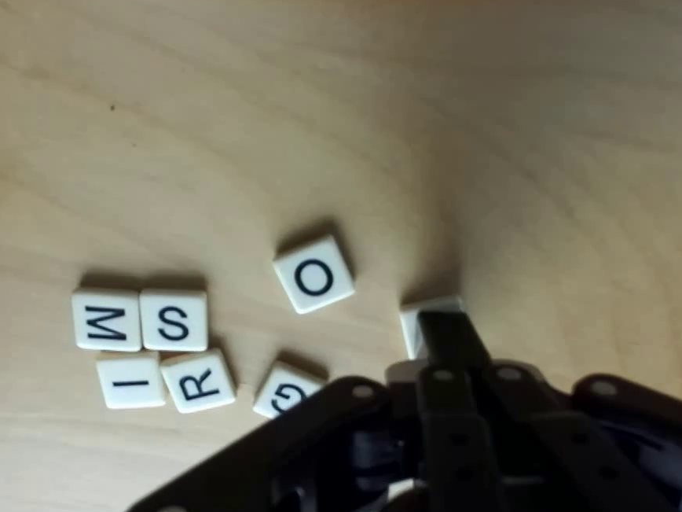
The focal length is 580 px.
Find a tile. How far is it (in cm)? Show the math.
Pixel: (312, 270)
Edges: (283, 288), (345, 262)
Size in the image = sqrt((345 - 283)^2 + (288 - 262)^2) = 67 px
True size ≈ 1.9 cm
Distance from the camera = focal length * true size / size in the image = 580 * 1.9 / 67 = 16.4 cm
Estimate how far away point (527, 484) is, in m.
0.097
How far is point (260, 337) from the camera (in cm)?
17.6
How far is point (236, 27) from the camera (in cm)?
14.0
